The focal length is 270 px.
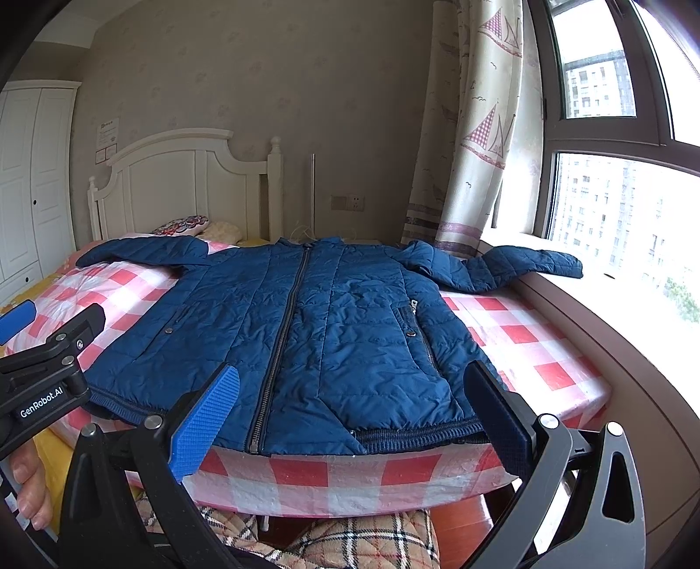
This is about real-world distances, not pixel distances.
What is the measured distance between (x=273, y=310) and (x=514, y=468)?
1.250 feet

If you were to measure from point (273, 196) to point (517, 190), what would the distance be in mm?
1156

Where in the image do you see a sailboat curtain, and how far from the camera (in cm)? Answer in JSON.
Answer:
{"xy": [477, 131], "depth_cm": 57.4}

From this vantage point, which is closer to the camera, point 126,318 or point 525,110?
point 126,318

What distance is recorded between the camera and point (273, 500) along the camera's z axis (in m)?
0.233

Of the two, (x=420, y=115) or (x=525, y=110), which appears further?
(x=420, y=115)

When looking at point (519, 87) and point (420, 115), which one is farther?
point (420, 115)

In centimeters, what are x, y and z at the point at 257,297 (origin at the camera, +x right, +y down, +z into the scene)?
(-15.7, 1.0, 43.6)

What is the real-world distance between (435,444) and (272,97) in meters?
1.583

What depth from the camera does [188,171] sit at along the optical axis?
1.228m

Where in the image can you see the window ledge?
(621, 345)

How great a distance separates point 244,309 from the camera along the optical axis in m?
0.397

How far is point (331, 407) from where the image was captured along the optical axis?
221 millimetres

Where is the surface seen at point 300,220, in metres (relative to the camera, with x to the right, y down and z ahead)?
(-0.276, -0.384, 1.413)

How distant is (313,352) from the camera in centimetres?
29.6

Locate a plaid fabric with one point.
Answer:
(350, 539)

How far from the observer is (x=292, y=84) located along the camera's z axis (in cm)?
111.2

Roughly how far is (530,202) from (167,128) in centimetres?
198.7

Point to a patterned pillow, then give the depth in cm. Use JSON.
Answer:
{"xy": [182, 225], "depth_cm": 106.9}

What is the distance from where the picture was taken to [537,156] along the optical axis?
814 mm

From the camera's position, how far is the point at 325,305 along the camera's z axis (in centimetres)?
41.5
